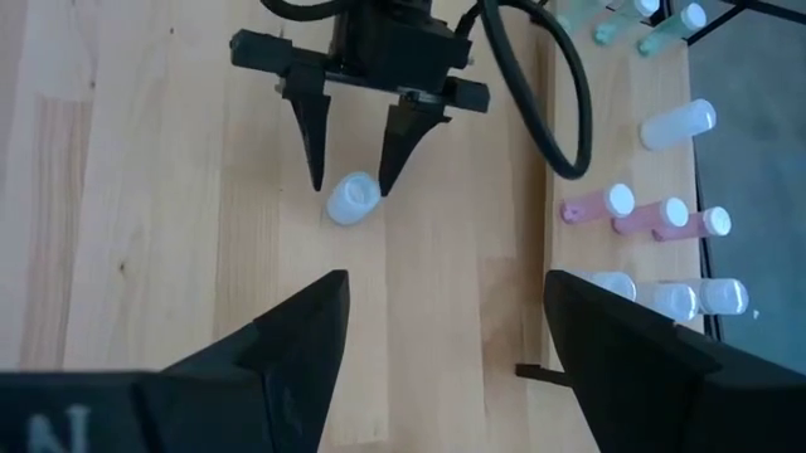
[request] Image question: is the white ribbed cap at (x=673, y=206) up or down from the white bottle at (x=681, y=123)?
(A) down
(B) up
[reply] (A) down
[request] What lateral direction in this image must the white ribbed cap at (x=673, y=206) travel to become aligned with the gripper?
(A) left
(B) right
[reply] (A) left
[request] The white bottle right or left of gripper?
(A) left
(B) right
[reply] (B) right
